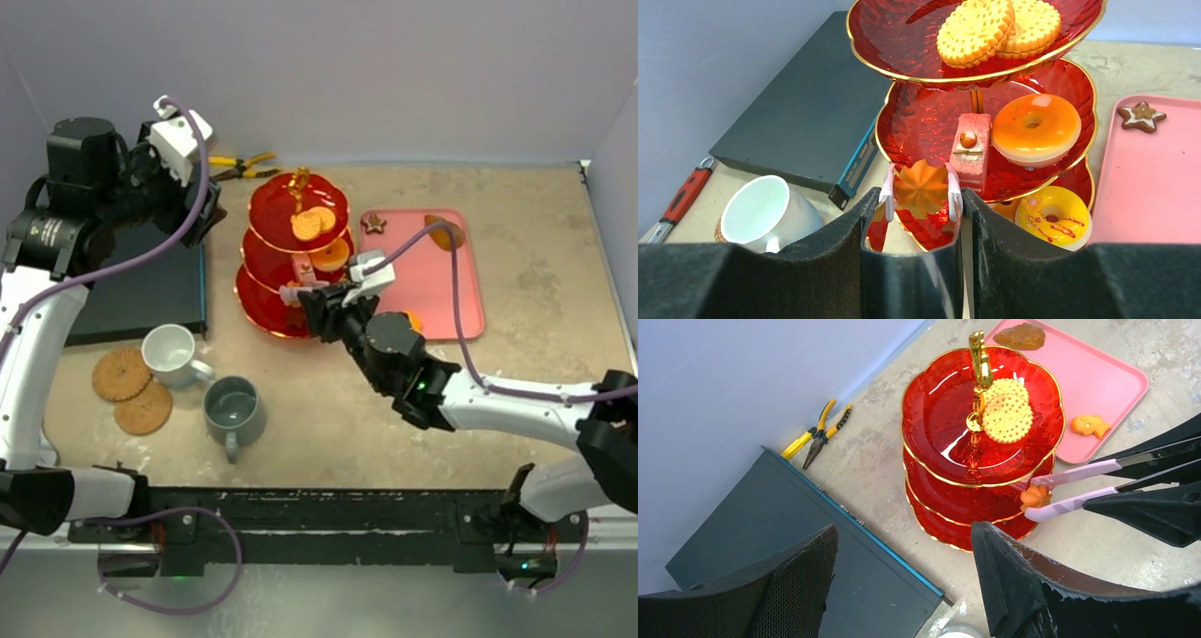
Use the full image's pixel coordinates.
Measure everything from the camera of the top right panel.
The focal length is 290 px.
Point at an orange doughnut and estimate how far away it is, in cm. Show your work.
Pixel: (1035, 129)
Edges: (992, 131), (1081, 131)
Span in pixels = 1081 - 992 = 89 px
True span: about 6.7 cm
Depth = focal length * true span / span in pixels = 290 * 6.7 / 89 = 21.8 cm
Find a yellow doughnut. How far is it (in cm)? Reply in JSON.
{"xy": [1053, 217], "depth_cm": 27.6}
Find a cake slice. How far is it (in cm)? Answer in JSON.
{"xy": [970, 156], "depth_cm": 22.1}
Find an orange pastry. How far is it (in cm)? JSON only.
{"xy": [920, 185], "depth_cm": 15.4}
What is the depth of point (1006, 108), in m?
0.249
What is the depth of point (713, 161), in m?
0.532
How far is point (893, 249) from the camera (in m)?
0.356
